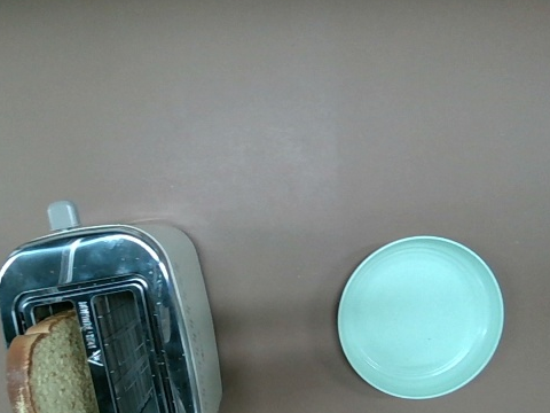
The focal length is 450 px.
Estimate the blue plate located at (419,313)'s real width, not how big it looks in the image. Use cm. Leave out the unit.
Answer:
19.9
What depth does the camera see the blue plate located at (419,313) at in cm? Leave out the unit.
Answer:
54.4
